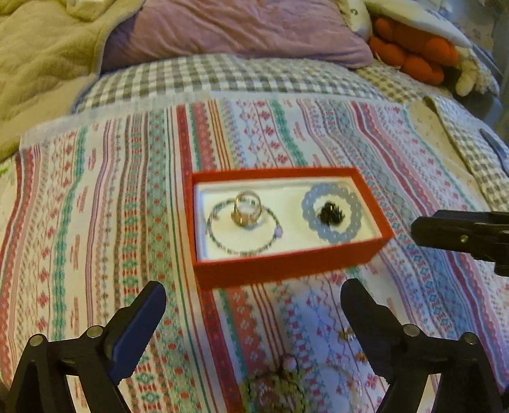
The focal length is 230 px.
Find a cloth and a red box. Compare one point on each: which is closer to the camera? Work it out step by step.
Cloth: pixel (115, 171), depth: about 26.6 cm
Red box: pixel (251, 270), depth: about 17.6 cm
Compare the depths: 17.6 < 26.6
Closer to the camera: red box
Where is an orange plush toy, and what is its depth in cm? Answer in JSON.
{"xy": [421, 59], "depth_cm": 48.8}
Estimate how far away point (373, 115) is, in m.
0.362
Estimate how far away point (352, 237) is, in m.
0.203
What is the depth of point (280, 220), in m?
0.207
